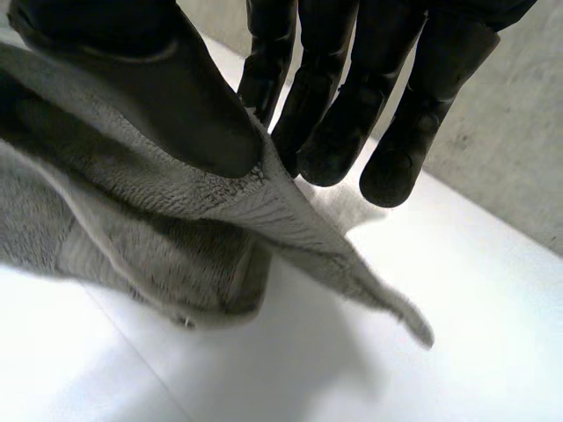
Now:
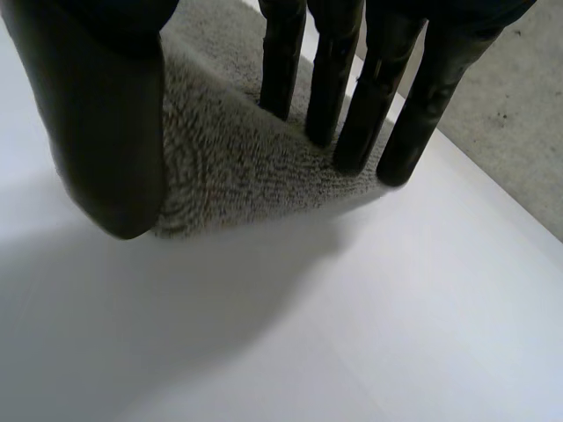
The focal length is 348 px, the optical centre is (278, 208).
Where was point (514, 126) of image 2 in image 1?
[475, 146]
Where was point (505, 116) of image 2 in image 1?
[465, 138]
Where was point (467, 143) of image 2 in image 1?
[436, 169]
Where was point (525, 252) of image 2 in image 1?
[507, 273]
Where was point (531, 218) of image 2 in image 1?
[514, 232]
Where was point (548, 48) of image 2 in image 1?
[487, 71]
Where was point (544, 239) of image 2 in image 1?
[529, 253]
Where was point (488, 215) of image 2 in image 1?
[462, 242]
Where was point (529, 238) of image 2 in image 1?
[510, 256]
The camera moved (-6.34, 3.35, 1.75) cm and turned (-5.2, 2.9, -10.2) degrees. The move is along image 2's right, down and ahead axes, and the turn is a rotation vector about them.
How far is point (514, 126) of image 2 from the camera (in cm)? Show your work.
Match in image 1: (475, 146)
Lens distortion: small
Without the rotation = (475, 146) rotated by (5.2, -2.9, 10.2) degrees = (466, 149)
Parallax in x = 466 - 514 = -48 px
Pixels from centre = 466 - 278 = 188 px
Depth = (focal length * move right - pixels from centre * move ahead) / parallax = (348 * (-6.34) - 188 * 1.75) / (-48) = (-2206.32 - 329) / (-48) = -2535.32 / (-48) = 52.8 cm
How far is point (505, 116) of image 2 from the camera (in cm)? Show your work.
Match in image 1: (465, 138)
Lens distortion: small
Without the rotation = (465, 138) rotated by (5.2, -2.9, 10.2) degrees = (458, 140)
Parallax in x = 458 - 505 = -47 px
Pixels from centre = 458 - 278 = 180 px
Depth = (focal length * move right - pixels from centre * move ahead) / parallax = (348 * (-6.34) - 180 * 1.75) / (-47) = (-2206.32 - 315) / (-47) = -2521.32 / (-47) = 53.6 cm
